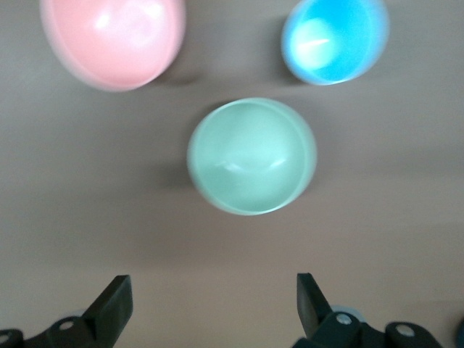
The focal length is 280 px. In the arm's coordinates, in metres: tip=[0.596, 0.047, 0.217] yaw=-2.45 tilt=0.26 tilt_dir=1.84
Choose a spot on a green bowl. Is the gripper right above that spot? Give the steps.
Green bowl: pixel (251, 155)
Where the gripper would land: (241, 165)
Error right in the image: about 0.013 m
Error up in the image: about 0.013 m
Image right, in the arm's axes = (cos(yaw), sin(yaw)) = (cos(-2.45), sin(-2.45)) = (-0.770, -0.638)
Image up, in the arm's axes = (-sin(yaw), cos(yaw)) = (0.638, -0.770)
Move = error right * image right + error up * image up = 0.013 * (-0.770, -0.638) + 0.013 * (0.638, -0.770) = (-0.002, -0.018) m
New position = tip + move = (0.596, 0.047) + (-0.002, -0.018) = (0.594, 0.029) m
Distance to move = sqrt((-0.002)^2 + (-0.018)^2) = 0.018 m
Lined up (within 0.02 m)? 0.018 < 0.02, so yes
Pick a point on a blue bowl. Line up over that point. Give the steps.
Blue bowl: pixel (334, 39)
Where the gripper would land: (241, 165)
Error right in the image: about 0.096 m
Error up in the image: about 0.143 m
Image right, in the arm's axes = (cos(yaw), sin(yaw)) = (cos(-2.45), sin(-2.45)) = (-0.770, -0.638)
Image up, in the arm's axes = (-sin(yaw), cos(yaw)) = (0.638, -0.770)
Move = error right * image right + error up * image up = 0.096 * (-0.770, -0.638) + 0.143 * (0.638, -0.770) = (0.017, -0.171) m
New position = tip + move = (0.596, 0.047) + (0.017, -0.171) = (0.613, -0.124) m
Distance to move = sqrt(0.017^2 + (-0.171)^2) = 0.172 m
Lined up to begin with (within 0.02 m)? 0.172 >= 0.02, so no
